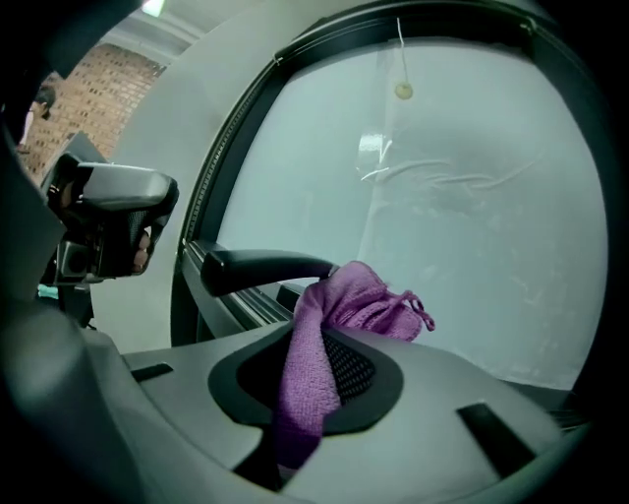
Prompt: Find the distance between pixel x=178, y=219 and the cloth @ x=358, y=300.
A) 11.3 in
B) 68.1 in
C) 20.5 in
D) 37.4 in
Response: C) 20.5 in

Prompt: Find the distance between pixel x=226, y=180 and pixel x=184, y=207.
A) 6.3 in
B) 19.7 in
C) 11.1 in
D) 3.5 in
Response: A) 6.3 in

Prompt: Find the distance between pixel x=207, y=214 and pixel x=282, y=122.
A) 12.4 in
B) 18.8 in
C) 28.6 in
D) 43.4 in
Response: A) 12.4 in

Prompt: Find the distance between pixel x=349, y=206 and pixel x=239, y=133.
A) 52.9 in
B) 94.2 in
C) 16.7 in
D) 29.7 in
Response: C) 16.7 in

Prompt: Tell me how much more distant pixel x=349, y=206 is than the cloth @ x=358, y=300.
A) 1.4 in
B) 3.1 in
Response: B) 3.1 in

